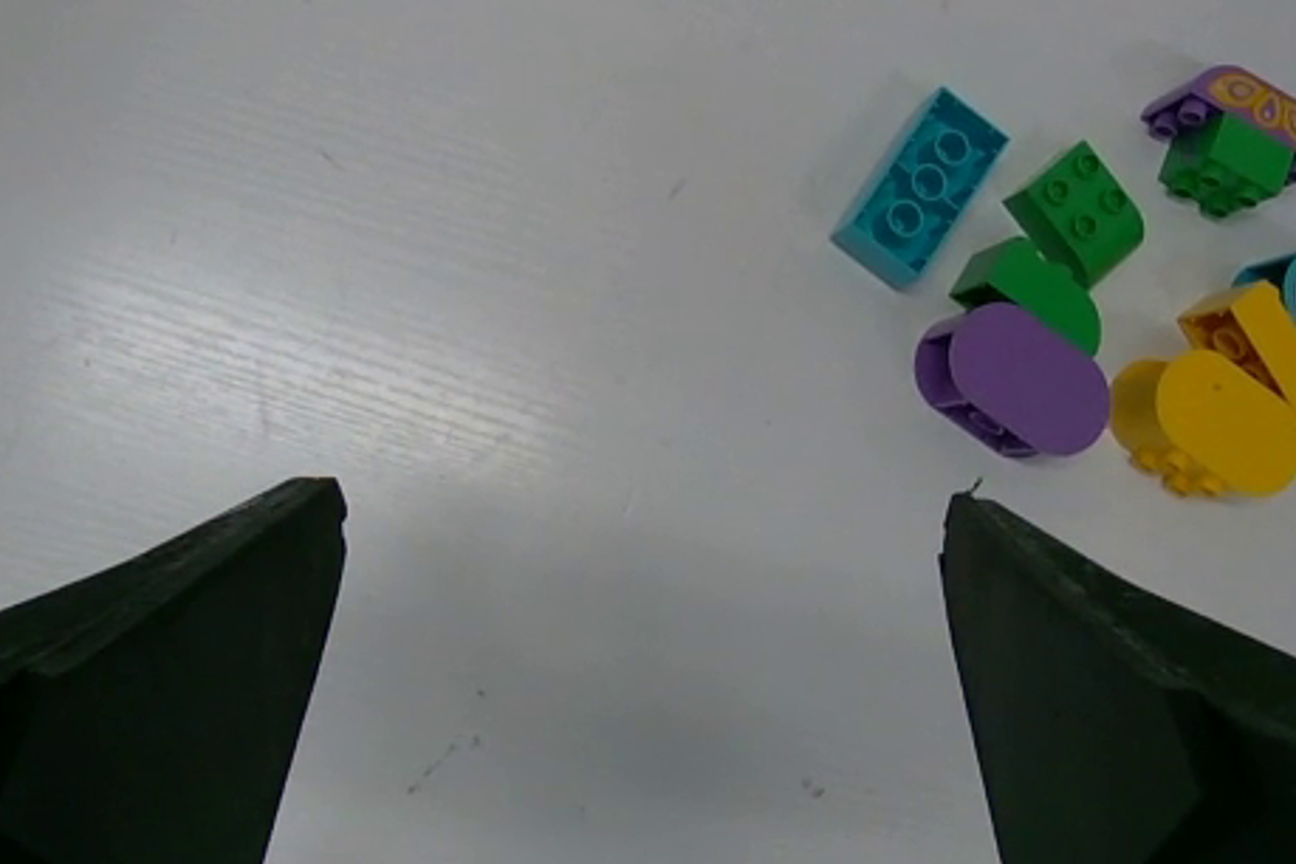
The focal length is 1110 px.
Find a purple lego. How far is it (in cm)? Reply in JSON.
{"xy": [992, 365], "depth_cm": 37.3}
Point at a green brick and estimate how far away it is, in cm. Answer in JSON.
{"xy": [1071, 207], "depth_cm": 39.8}
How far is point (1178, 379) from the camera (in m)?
0.387
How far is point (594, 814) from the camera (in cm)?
36.4
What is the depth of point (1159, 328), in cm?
42.1
